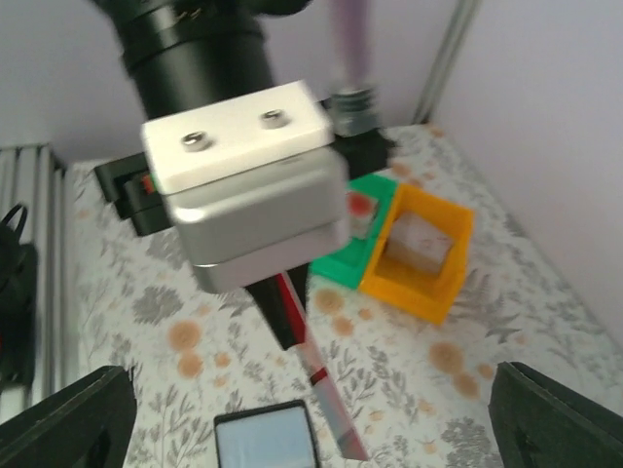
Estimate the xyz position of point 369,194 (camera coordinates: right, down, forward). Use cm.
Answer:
(9.1, -6.2, 66.4)

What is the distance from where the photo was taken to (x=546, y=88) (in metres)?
0.640

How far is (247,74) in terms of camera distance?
0.499 feet

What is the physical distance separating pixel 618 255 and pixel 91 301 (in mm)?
716

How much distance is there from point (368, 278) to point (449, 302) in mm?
109

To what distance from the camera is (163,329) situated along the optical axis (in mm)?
519

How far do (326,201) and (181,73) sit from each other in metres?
0.085

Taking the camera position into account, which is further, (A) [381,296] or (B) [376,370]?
(A) [381,296]

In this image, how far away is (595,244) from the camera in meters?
0.612

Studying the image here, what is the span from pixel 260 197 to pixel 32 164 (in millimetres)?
720

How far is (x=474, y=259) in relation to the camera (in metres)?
0.670

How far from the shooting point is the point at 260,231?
3.72 inches

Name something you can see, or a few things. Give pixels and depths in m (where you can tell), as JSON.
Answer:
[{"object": "green tray", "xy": [359, 239]}, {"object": "held card", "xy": [326, 395]}, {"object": "orange tray", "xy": [420, 255], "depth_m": 0.615}, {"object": "holder", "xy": [268, 442], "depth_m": 0.447}]

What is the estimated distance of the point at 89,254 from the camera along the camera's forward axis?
571 millimetres

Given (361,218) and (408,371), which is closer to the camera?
(408,371)

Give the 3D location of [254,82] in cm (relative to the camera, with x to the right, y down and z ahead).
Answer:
(-2.1, -5.6, 15.4)

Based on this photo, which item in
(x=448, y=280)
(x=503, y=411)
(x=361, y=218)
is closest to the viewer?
(x=503, y=411)

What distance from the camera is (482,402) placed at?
0.521 metres
